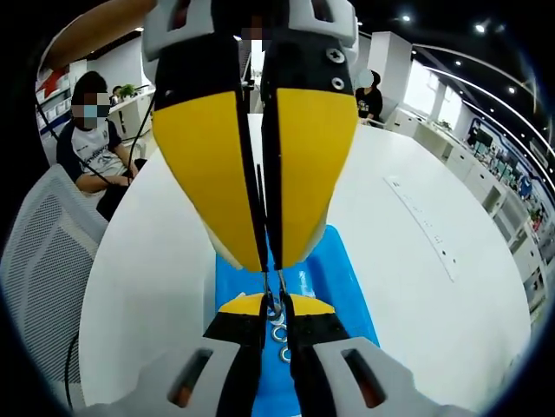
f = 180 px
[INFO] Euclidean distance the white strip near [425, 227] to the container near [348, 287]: 26 centimetres
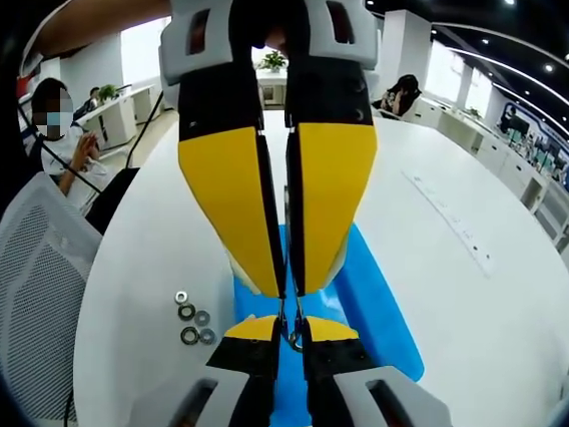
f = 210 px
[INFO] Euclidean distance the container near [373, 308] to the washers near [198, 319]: 16 centimetres
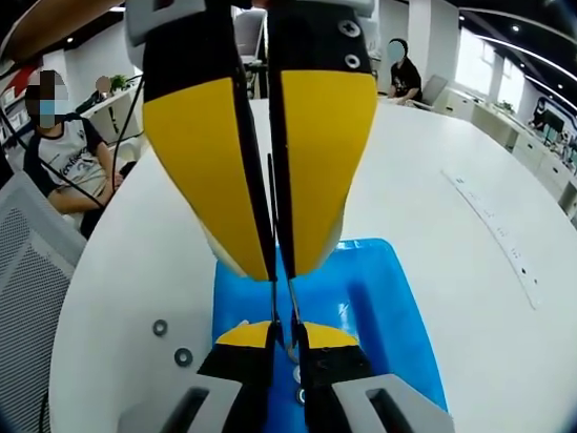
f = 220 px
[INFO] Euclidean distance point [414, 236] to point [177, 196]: 30 centimetres
